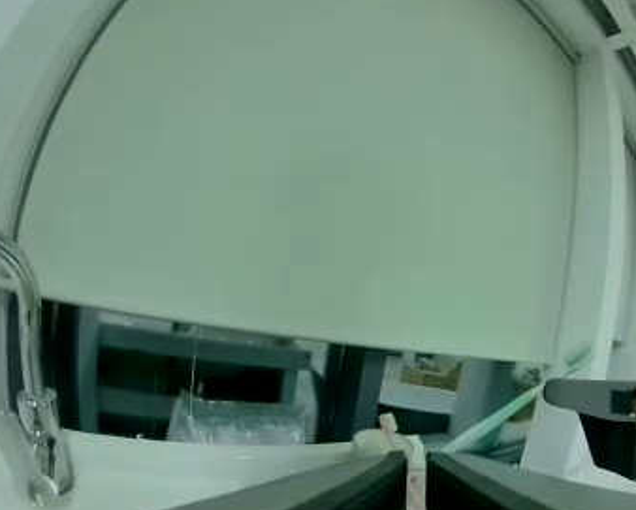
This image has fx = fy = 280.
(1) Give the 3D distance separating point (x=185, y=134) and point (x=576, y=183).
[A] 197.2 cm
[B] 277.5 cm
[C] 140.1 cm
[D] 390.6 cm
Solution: C
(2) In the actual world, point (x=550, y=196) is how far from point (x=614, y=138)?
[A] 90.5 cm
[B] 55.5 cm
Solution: B
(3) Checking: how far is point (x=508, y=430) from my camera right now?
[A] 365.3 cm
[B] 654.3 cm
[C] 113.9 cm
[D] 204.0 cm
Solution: C
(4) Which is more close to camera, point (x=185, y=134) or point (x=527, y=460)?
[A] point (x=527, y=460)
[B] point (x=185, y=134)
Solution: B
